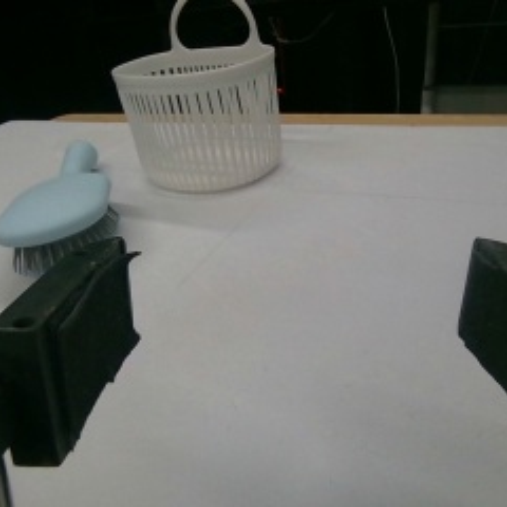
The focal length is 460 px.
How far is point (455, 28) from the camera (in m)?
1.47
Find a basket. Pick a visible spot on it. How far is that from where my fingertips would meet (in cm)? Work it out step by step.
Where the fingertips would meet: at (295, 279), depth ≈ 11.2 cm
Basket: at (199, 113), depth ≈ 32.8 cm
Forward = object depth - fingertip depth = 32.8 - 11.2 = 21.6 cm
Right of the fingertips ≈ -5.1 cm
Down from the fingertips ≈ -10.7 cm
Distance = √(forward² + right² + down²) = √(21.6² + (-5.1)² + (-10.7)²) = 24.6 cm
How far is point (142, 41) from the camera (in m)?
1.60
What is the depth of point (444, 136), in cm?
40.6
